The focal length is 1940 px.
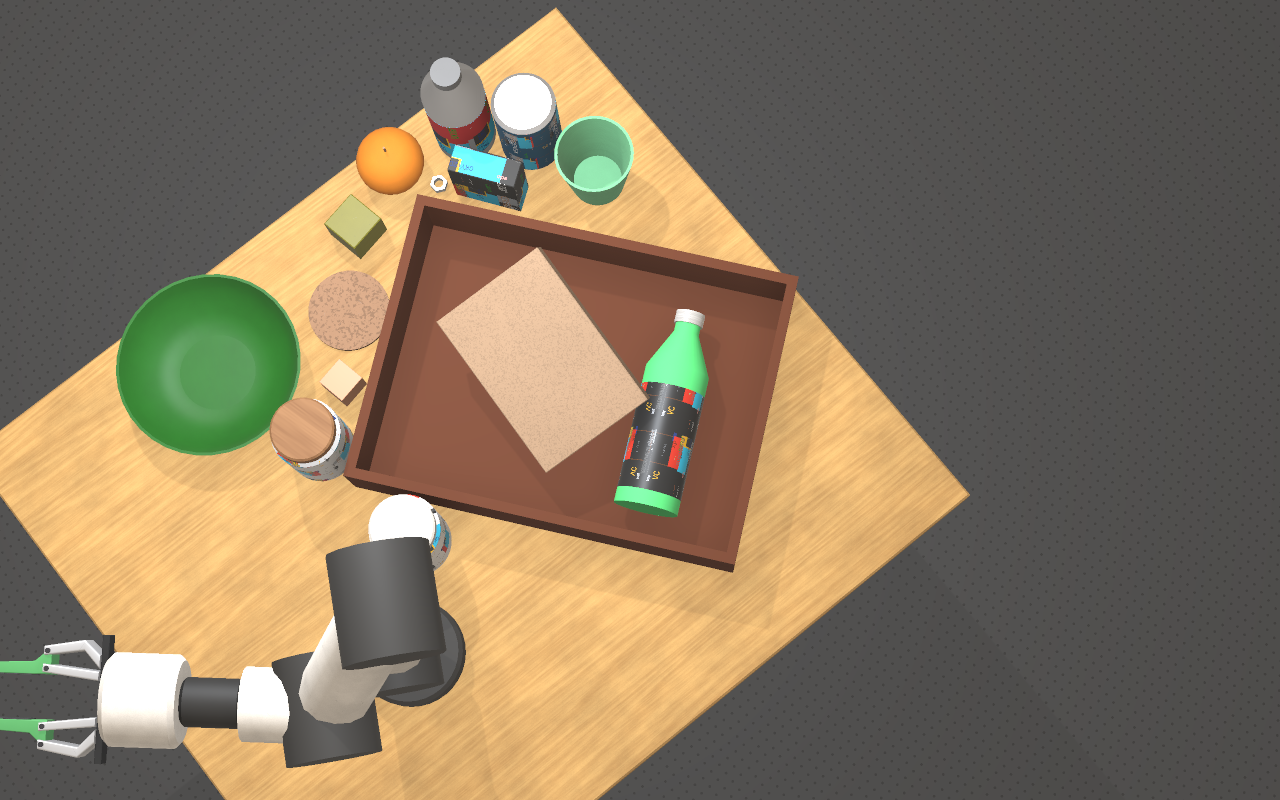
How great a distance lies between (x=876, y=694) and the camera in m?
2.635

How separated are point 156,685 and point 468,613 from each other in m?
0.431

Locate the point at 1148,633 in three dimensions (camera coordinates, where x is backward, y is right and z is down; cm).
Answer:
(-264.1, 69.4, 31.9)

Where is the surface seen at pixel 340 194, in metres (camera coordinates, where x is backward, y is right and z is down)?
(-2.067, -0.320, -0.220)

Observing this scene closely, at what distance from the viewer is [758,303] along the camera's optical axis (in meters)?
2.029

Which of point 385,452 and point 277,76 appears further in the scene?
point 277,76

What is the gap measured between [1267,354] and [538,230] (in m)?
1.233

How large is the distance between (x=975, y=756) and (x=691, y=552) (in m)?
0.879

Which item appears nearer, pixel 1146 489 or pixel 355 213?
pixel 355 213

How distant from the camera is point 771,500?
6.532 feet

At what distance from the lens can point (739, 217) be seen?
2.771 metres

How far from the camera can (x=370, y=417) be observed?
76.81 inches

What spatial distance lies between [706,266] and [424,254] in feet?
1.002

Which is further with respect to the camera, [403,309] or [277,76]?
[277,76]

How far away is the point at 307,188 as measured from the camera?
279.7 cm

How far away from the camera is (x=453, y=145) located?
202.0cm

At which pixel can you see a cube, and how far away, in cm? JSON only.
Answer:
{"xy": [343, 382], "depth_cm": 199.4}

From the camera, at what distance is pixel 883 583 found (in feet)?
8.739
